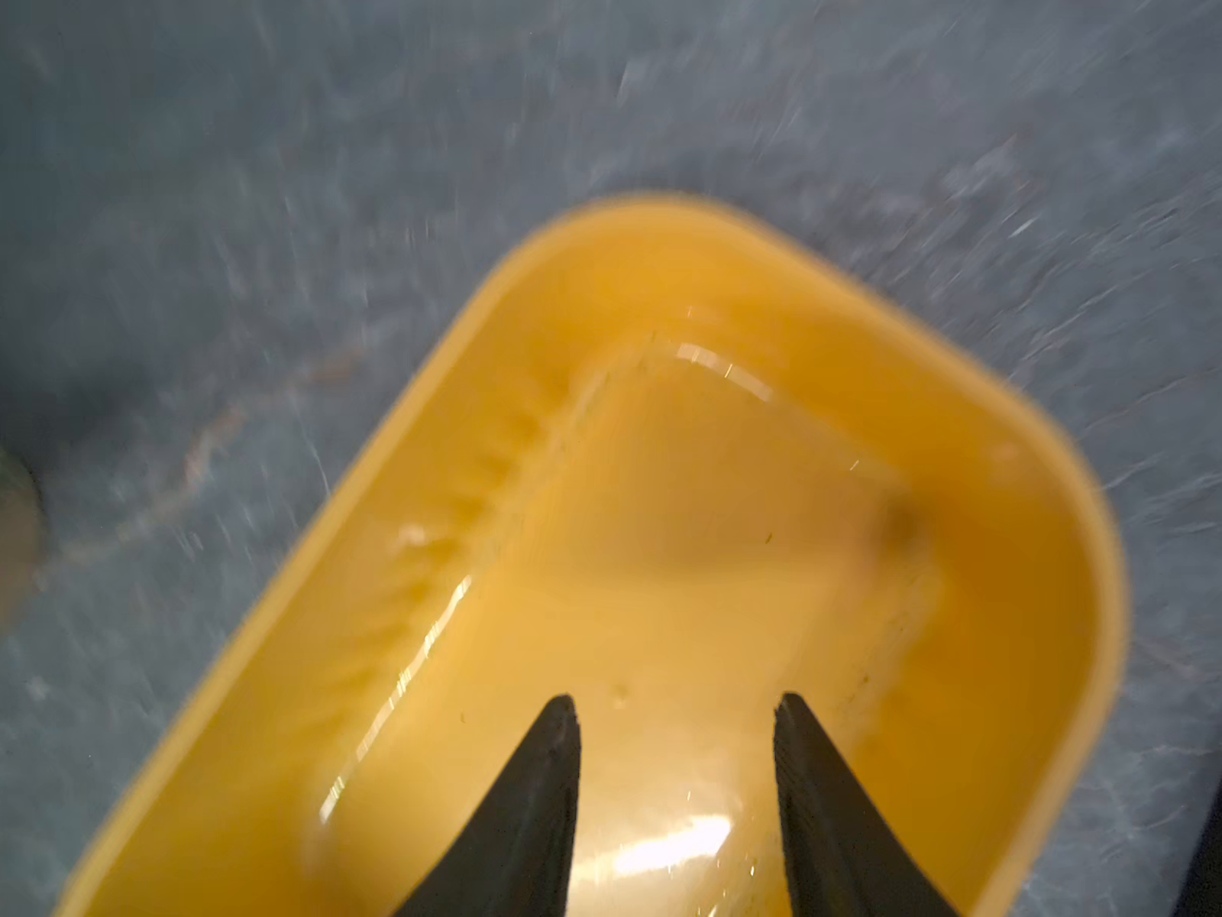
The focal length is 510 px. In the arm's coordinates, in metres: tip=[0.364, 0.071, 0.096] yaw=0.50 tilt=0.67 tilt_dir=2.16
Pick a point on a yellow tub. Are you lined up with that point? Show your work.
Yellow tub: at (694, 494)
Where the gripper would land if lowered vertically: (701, 655)
Error right in the picture: about -0.002 m
Error up in the picture: about 0.051 m
Picture right, in the arm's axes = (cos(yaw), sin(yaw)) = (cos(0.50), sin(0.50)) = (0.878, 0.479)
Picture up, in the arm's axes = (-sin(yaw), cos(yaw)) = (-0.479, 0.878)
Move = error right * picture right + error up * picture up = -0.002 * (0.878, 0.479) + 0.051 * (-0.479, 0.878) = (-0.026, 0.044) m
Target = tip + move = (0.364, 0.071) + (-0.026, 0.044) = (0.338, 0.115) m
Length of the move = sqrt((-0.026)^2 + 0.044^2) = 0.051 m
Lined up (within 0.02 m)? 0.051 >= 0.02, so no
